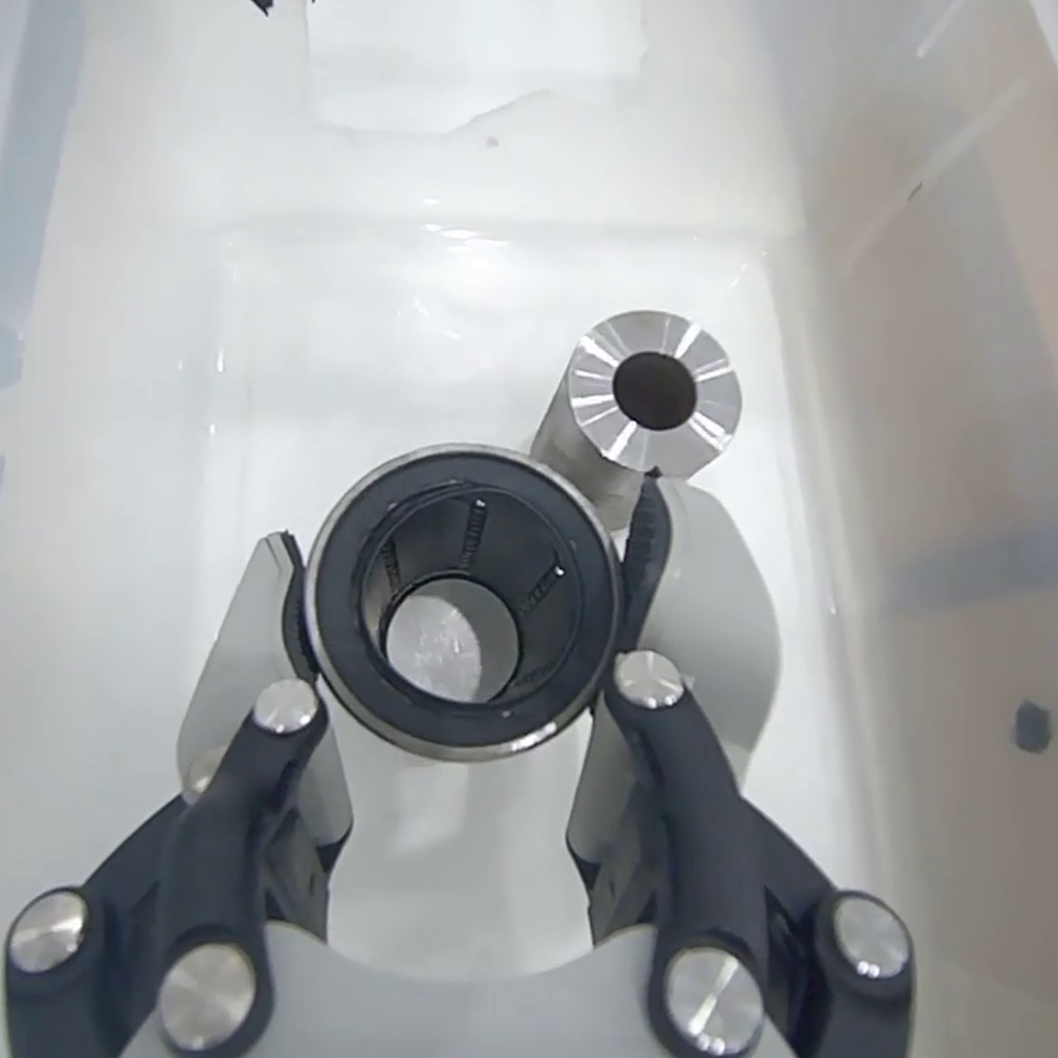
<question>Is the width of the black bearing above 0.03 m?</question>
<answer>Yes</answer>
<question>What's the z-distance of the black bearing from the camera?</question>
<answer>Its depth is about 0.108 m.</answer>
